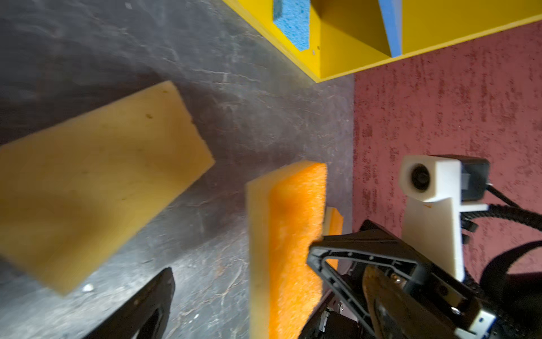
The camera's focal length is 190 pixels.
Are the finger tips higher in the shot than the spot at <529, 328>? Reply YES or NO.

YES

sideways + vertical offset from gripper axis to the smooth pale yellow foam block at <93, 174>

10.0 cm left; 3.5 cm up

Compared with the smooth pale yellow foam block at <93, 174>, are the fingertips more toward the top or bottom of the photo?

bottom

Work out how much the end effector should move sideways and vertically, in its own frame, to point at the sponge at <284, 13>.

2.5 cm right; 14.5 cm up

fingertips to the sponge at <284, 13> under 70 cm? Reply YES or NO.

YES

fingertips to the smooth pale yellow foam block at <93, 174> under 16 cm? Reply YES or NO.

YES

